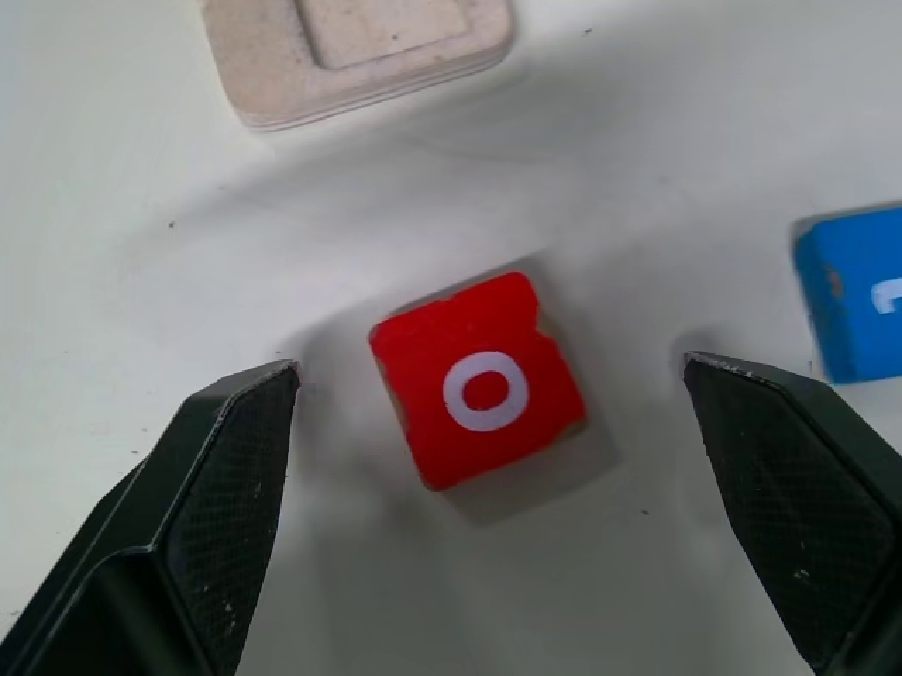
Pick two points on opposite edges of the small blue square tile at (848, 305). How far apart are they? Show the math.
Real size ≈ 3.3 cm
Opposite edges: (848, 216), (848, 382)
Size in pixels = 382 − 216 = 166 px
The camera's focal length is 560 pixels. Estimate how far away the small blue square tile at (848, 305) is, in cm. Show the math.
Distance from the camera = focal length × real size / size in pixels = 560 × 3.3 / 166 = 11.1 cm
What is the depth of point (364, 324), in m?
0.119
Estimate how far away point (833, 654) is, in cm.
6.5
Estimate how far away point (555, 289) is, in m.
0.121
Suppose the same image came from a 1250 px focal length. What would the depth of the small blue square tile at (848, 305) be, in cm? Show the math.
Distance from the camera = focal length × real size / size in pixels = 1250 × 3.3 / 166 = 24.8 cm
